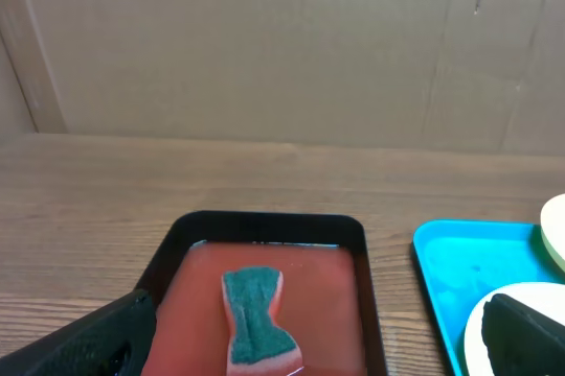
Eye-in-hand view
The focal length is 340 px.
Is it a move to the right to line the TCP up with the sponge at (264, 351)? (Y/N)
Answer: N
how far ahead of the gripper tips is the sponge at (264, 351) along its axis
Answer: Projected onto the approach axis, the distance from the fingertips to the sponge at (264, 351) comes to 0.087 m.
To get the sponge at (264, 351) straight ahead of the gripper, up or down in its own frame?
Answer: For pointing at the sponge at (264, 351), the required vertical shift in the gripper's own frame is down.
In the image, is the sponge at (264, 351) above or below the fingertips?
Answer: In the image, the sponge at (264, 351) is below the fingertips.
